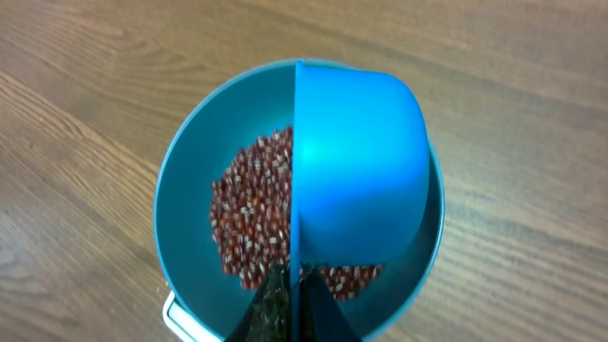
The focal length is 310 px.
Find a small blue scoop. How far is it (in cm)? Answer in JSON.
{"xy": [359, 179], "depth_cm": 9.3}
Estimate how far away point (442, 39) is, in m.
0.282
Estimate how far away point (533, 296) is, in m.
0.218
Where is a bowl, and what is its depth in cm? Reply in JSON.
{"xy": [245, 108], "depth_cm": 21.9}
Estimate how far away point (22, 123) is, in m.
0.382
